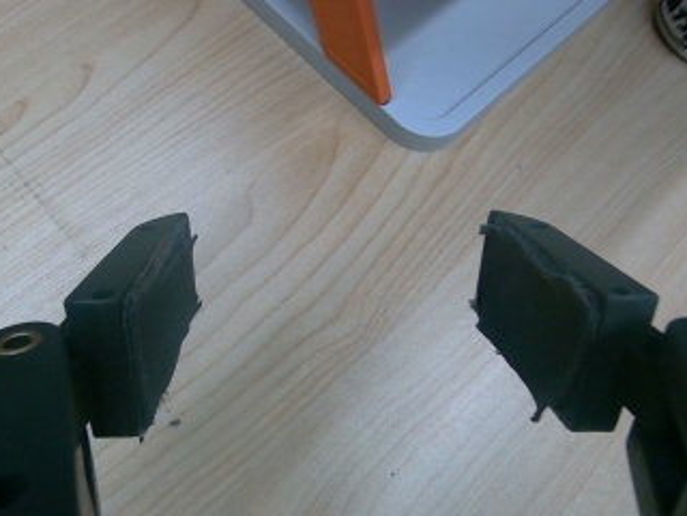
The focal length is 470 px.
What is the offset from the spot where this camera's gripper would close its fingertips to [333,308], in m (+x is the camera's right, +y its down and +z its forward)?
(0.000, 0.025, 0.082)

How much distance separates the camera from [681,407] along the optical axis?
0.06 metres

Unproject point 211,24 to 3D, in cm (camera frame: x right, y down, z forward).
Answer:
(-6.6, -11.5, 22.5)

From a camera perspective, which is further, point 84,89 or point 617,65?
point 617,65

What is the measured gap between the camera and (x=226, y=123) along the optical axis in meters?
0.21

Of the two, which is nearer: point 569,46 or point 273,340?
point 273,340

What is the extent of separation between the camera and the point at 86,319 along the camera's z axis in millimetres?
69

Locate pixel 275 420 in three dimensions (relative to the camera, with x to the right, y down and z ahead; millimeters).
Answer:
(-25, 60, 172)

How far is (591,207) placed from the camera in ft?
0.75

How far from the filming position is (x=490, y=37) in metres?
0.24

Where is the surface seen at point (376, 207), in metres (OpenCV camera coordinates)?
(0.014, -0.022, 0.208)

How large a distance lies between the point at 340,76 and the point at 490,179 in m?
0.09

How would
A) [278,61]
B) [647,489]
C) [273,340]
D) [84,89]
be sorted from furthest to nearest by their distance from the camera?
1. [278,61]
2. [84,89]
3. [273,340]
4. [647,489]

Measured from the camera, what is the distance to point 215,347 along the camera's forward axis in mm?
176

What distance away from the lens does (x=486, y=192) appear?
0.22 m

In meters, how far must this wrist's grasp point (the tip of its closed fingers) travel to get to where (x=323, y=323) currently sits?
0.09

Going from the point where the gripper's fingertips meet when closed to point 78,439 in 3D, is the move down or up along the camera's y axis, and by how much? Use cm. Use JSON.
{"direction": "down", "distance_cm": 2.7}

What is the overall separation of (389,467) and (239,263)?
0.10 m

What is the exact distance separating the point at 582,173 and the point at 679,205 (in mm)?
50

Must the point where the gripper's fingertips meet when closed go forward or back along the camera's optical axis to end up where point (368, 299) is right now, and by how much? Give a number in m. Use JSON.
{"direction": "forward", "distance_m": 0.086}

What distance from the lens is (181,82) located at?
212mm

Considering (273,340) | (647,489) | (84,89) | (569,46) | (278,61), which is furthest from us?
(569,46)

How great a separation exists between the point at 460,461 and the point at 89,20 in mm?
256

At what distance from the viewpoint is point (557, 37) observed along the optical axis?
9.83 inches

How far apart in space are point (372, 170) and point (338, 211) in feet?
0.09

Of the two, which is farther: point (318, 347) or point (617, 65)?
point (617, 65)

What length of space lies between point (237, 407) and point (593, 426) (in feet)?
0.40
